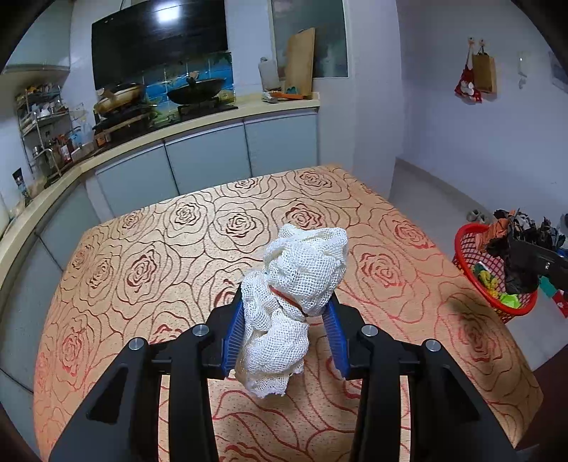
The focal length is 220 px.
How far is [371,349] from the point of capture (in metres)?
0.067

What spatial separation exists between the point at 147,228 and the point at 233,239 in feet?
0.626

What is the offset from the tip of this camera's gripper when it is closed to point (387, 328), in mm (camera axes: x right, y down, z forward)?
(103, 57, 56)

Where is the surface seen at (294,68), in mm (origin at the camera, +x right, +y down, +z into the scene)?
(59, -893, 917)

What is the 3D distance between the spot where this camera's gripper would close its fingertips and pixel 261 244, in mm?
171

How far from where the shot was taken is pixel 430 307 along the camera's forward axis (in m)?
0.194

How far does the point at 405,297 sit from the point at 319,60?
1.083 m

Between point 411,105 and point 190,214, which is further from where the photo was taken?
point 411,105

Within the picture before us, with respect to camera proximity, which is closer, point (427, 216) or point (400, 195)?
point (427, 216)

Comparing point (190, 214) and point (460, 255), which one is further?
point (190, 214)

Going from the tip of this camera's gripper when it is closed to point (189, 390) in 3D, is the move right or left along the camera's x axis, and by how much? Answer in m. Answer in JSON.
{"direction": "left", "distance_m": 0.027}

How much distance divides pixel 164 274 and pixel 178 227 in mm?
109

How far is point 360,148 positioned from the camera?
34.58 inches

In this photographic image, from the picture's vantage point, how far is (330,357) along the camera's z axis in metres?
0.173

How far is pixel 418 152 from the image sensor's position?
73.22 inches

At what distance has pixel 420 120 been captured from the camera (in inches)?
64.57

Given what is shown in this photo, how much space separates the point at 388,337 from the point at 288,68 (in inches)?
52.68

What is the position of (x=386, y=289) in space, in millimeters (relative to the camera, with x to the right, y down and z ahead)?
(116, 60, 223)

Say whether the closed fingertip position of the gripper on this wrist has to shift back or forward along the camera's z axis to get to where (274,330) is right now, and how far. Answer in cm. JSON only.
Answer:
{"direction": "back", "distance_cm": 3.8}

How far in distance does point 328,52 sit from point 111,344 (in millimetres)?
1181

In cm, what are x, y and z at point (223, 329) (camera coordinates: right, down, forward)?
(-2.4, 3.7, 8.0)

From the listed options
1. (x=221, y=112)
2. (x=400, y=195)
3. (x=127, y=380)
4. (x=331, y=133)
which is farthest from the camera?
(x=400, y=195)

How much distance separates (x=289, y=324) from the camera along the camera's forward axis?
93 mm

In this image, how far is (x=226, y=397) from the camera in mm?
147

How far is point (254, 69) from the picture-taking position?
1154mm

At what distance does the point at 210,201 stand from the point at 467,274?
45.4 centimetres

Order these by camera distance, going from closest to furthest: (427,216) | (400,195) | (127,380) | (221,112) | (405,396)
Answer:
(127,380) < (405,396) < (221,112) < (427,216) < (400,195)
